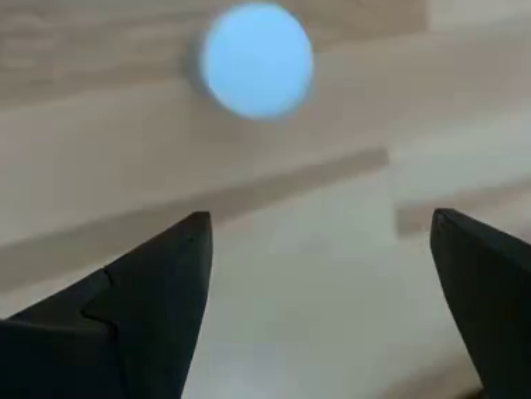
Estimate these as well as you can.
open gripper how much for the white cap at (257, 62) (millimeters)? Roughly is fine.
28

